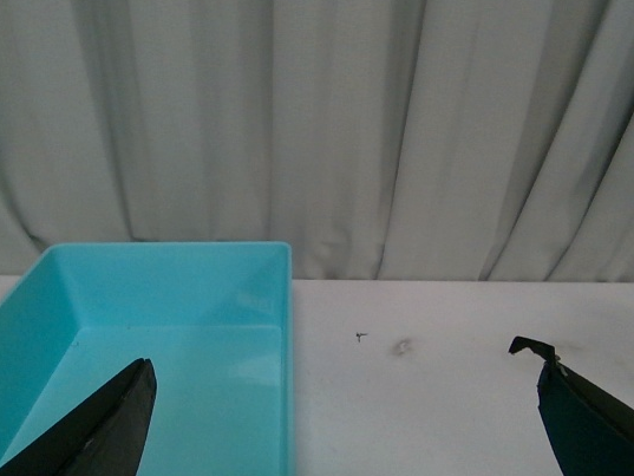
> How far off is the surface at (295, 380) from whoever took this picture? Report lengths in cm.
45
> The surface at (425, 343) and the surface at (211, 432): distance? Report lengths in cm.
24
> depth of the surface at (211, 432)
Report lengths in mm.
387
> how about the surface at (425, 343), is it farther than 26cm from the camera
Yes
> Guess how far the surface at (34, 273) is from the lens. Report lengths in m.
0.43
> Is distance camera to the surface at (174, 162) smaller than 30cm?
No
